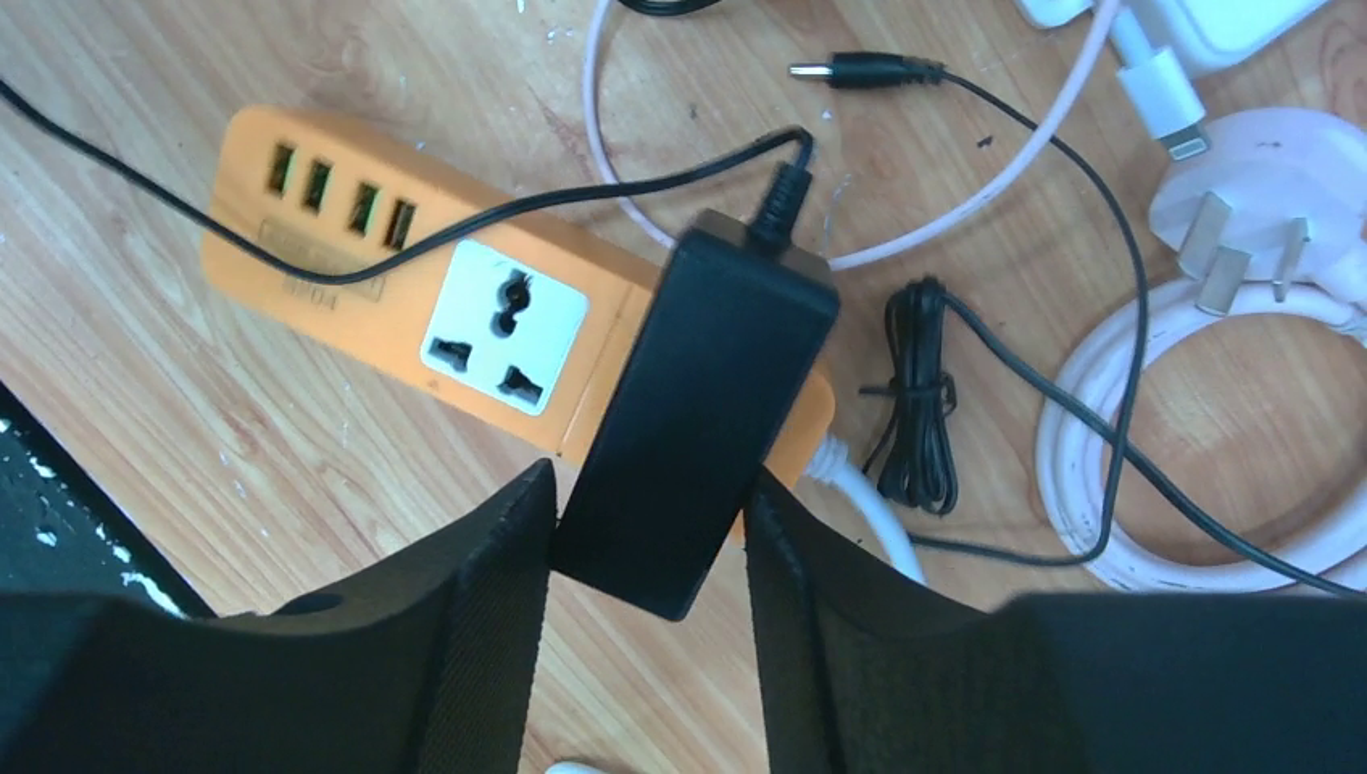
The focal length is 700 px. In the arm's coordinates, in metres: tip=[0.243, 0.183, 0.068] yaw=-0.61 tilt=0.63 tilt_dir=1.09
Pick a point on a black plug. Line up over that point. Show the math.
Black plug: pixel (692, 403)
Where the gripper would land: (649, 473)
Error right in the image ≈ 0.010 m
Error up in the image ≈ 0.022 m
Image right, in the arm's axes = (cos(yaw), sin(yaw)) = (cos(-0.61), sin(-0.61)) = (0.820, -0.573)
Image up, in the arm's axes = (-sin(yaw), cos(yaw)) = (0.573, 0.820)
Move = error right × image right + error up × image up = 0.010 × (0.820, -0.573) + 0.022 × (0.573, 0.820) = (0.021, 0.012) m
New position = tip + move = (0.243, 0.183) + (0.021, 0.012) = (0.264, 0.195) m
Length of the move = √(0.021² + 0.012²) = 0.024 m
Lined up to begin with (within 0.02 m)? 0.024 ≥ 0.02, so no
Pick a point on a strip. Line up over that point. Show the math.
Strip: pixel (339, 315)
Where the gripper would land: (649, 473)
Error right in the image ≈ -0.081 m
Error up in the image ≈ 0.030 m
Image right, in the arm's axes = (cos(yaw), sin(yaw)) = (cos(-0.61), sin(-0.61)) = (0.820, -0.573)
Image up, in the arm's axes = (-sin(yaw), cos(yaw)) = (0.573, 0.820)
Move = error right × image right + error up × image up = -0.081 × (0.820, -0.573) + 0.030 × (0.573, 0.820) = (-0.049, 0.071) m
New position = tip + move = (0.243, 0.183) + (-0.049, 0.071) = (0.194, 0.254) m
Length of the move = √((-0.049)² + 0.071²) = 0.086 m
Lined up to begin with (within 0.02 m)? 0.086 ≥ 0.02, so no
